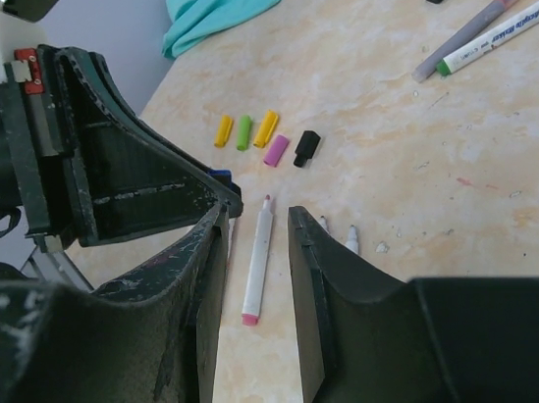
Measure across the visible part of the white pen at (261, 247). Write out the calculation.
Real size ≈ 10.6 cm
Edge pixels: (249, 324), (269, 198)
Size in pixels = √((269 − 249)² + (324 − 198)²) = 128 px
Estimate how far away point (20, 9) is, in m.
0.176
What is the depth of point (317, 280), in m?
0.083
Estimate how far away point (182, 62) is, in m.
0.653
